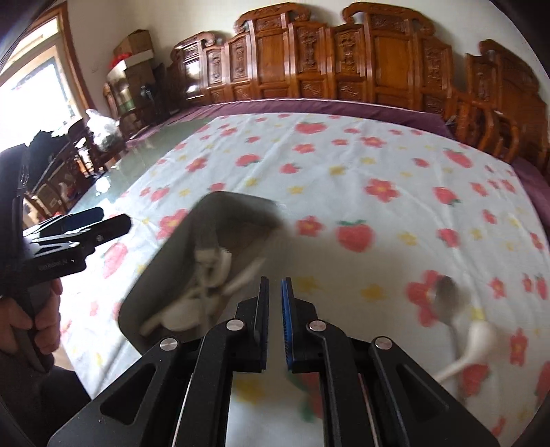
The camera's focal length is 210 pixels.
what is distance of the point at column 427, row 140 to the camera
1) 83.2 cm 2) 178.3 cm 3) 38.8 cm
-> 3
distance camera the point at column 258, row 331
1) 8.0 cm 2) 17.2 cm
-> 1
Pick the farther one: the point at column 109, row 315 or the point at column 203, row 87.
1) the point at column 203, row 87 2) the point at column 109, row 315
-> 1
